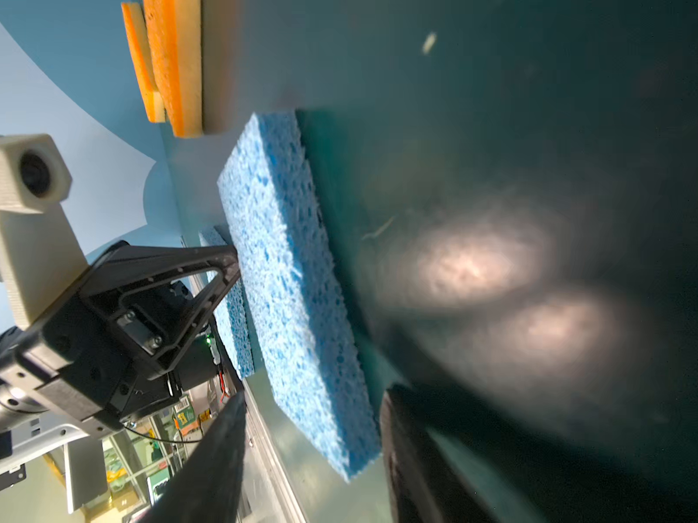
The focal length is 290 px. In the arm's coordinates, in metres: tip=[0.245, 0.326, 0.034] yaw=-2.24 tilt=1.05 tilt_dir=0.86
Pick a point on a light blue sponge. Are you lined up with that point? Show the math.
Light blue sponge: at (266, 188)
Spot straight below the gripper: (332, 394)
Error right in the picture ≈ -0.037 m
Error up in the picture ≈ 0.058 m
Picture right, in the arm's axes = (cos(yaw), sin(yaw)) = (cos(-2.24), sin(-2.24)) = (-0.620, -0.784)
Picture up, in the arm's axes = (-sin(yaw), cos(yaw)) = (0.784, -0.620)
Move = error right · picture right + error up · picture up = -0.037 · (-0.620, -0.784) + 0.058 · (0.784, -0.620) = (0.068, -0.007) m
Target = tip + move = (0.245, 0.326) + (0.068, -0.007) = (0.313, 0.319) m
Length of the move = √(0.068² + (-0.007)²) = 0.068 m
Lined up (within 0.02 m)? 0.068 ≥ 0.02, so no
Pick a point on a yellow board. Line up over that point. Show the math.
Yellow board: at (138, 53)
Spot straight below the gripper: (332, 394)
Error right in the picture ≈ -0.410 m
Error up in the picture ≈ 0.130 m
Picture right, in the arm's axes = (cos(yaw), sin(yaw)) = (cos(-2.24), sin(-2.24)) = (-0.620, -0.784)
Picture up, in the arm's axes = (-sin(yaw), cos(yaw)) = (0.784, -0.620)
Move = error right · picture right + error up · picture up = -0.410 · (-0.620, -0.784) + 0.130 · (0.784, -0.620) = (0.356, 0.241) m
Target = tip + move = (0.245, 0.326) + (0.356, 0.241) = (0.601, 0.567) m
Length of the move = √(0.356² + 0.241²) = 0.430 m
Lined up before moving (within 0.02 m)? 0.430 ≥ 0.02, so no
